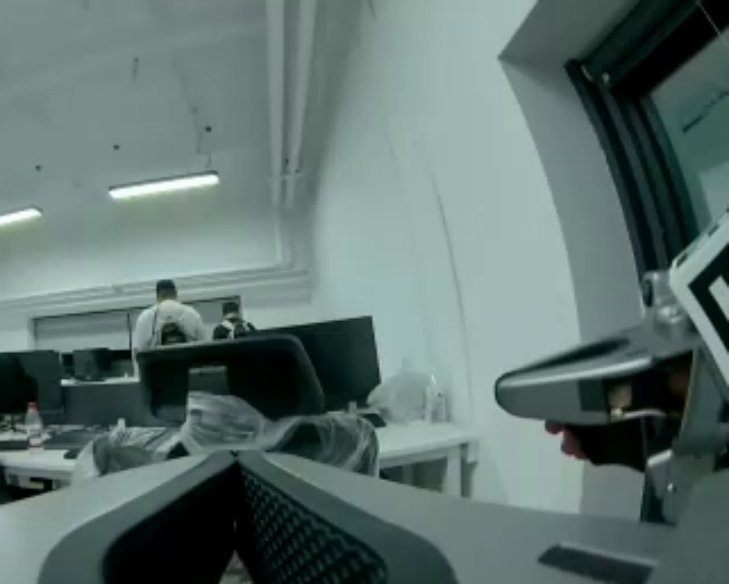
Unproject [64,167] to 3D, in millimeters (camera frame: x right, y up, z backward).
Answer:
(-3436, 1551, -2854)

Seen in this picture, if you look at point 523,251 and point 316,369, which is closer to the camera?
point 523,251

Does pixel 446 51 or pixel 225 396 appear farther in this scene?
pixel 446 51

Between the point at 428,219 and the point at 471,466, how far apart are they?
3.311ft

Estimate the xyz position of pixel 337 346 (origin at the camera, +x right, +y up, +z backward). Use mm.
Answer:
(-122, -258, -1645)

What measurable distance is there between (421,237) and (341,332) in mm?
570

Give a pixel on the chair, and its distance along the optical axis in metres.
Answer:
[237, 371], 0.549 metres

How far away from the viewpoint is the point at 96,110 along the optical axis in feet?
7.55

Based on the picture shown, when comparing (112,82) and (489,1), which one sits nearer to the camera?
(489,1)

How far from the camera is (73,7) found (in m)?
1.34

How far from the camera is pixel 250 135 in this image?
3.56 meters

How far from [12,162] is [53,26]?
214.2 cm

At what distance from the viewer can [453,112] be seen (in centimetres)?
118.5

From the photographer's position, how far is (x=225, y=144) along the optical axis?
3.59 metres

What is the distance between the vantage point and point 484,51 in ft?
3.09

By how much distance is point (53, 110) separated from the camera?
203.3 cm

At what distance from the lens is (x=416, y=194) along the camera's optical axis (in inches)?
62.75

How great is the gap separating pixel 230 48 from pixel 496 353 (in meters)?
2.84
